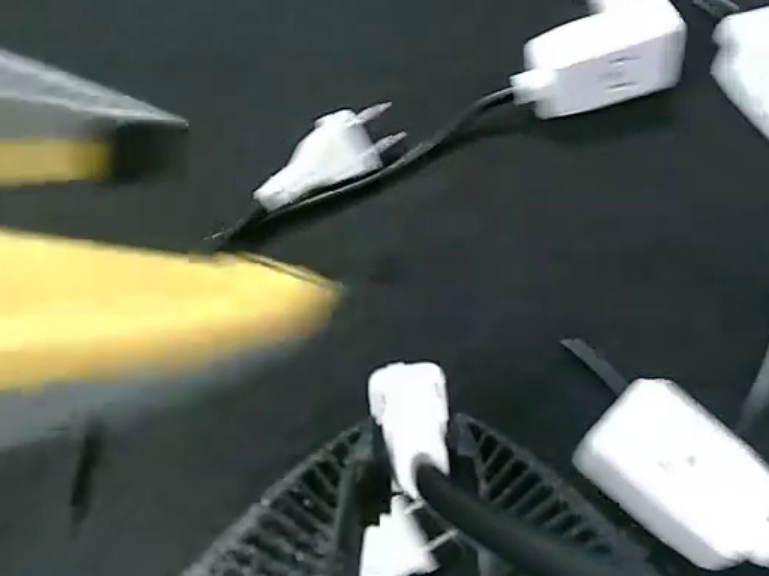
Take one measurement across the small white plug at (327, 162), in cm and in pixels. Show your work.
Physical size ≈ 2.3 cm
Edge pixels: (314, 126), (336, 183)
Size in the image = √((336 - 314)² + (183 - 126)²) = 61 px
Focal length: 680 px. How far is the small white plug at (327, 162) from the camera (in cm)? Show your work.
Depth = focal length × physical size / size in the image = 680 × 2.3 / 61 = 25.6 cm
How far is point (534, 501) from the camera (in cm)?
11.0
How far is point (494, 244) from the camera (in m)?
0.250
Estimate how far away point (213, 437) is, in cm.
22.6
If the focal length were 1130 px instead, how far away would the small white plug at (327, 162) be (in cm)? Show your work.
Depth = focal length × physical size / size in the image = 1130 × 2.3 / 61 = 42.6 cm
